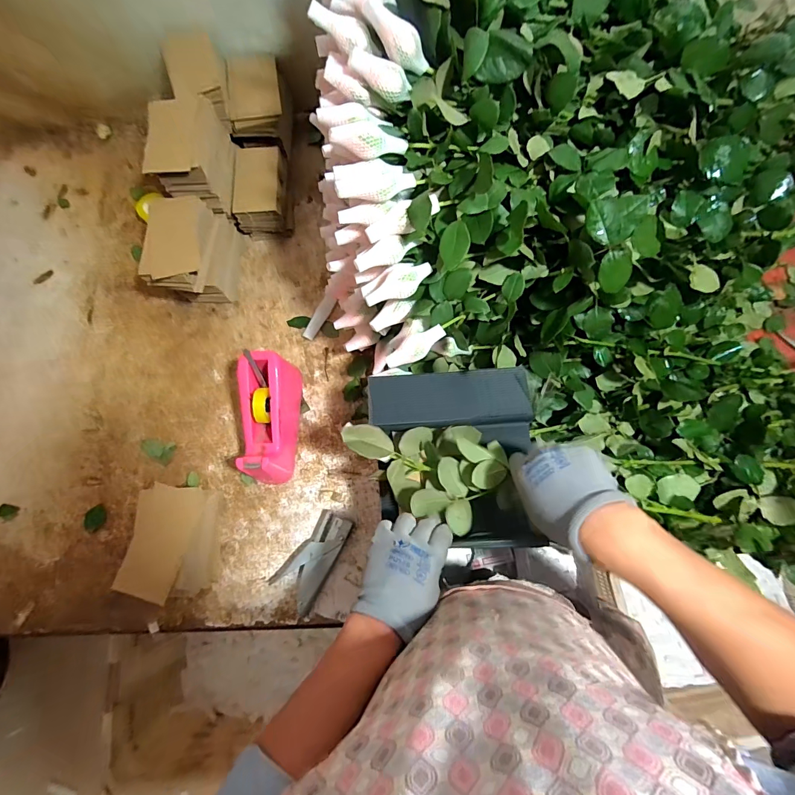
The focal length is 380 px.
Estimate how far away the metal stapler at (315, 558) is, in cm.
60.2
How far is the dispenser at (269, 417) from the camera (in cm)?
62.0
